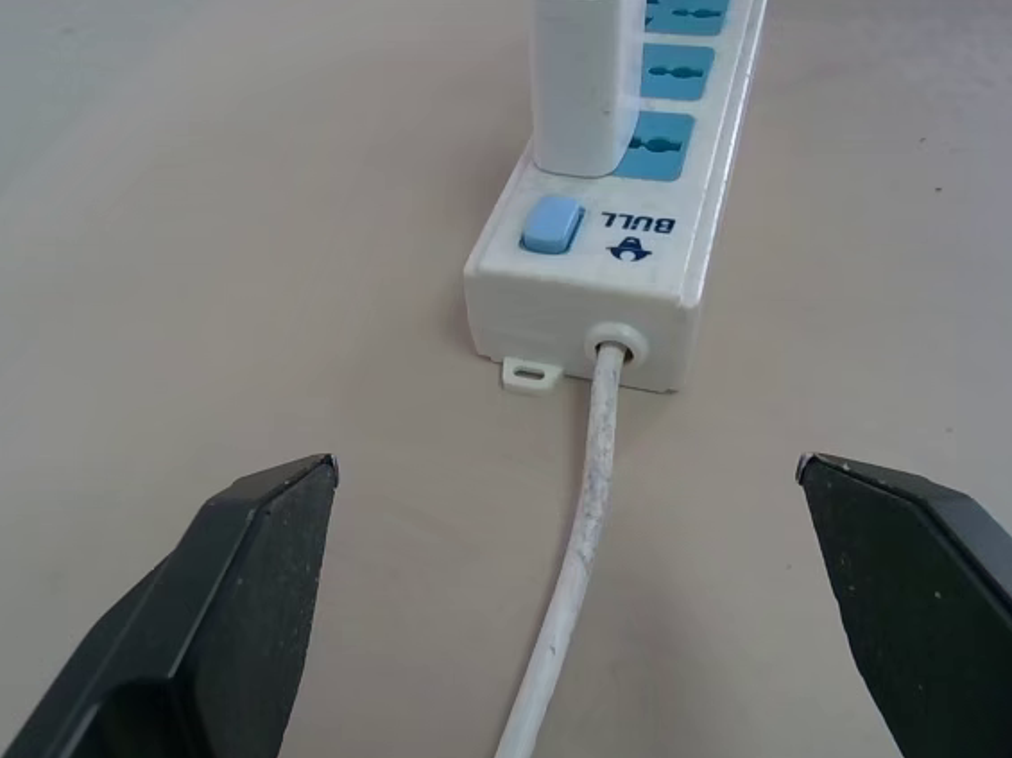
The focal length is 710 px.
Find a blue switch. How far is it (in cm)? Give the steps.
Pixel: (550, 224)
Edge pixels: (527, 217), (575, 233)
Span in the image = sqrt((575 - 527)**2 + (233 - 217)**2) = 51 px
True span ~ 1.2 cm
Depth = focal length * true span / span in the image = 710 * 1.2 / 51 = 16.7 cm
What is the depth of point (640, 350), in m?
0.168
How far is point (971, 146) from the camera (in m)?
0.240
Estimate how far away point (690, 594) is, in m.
0.144
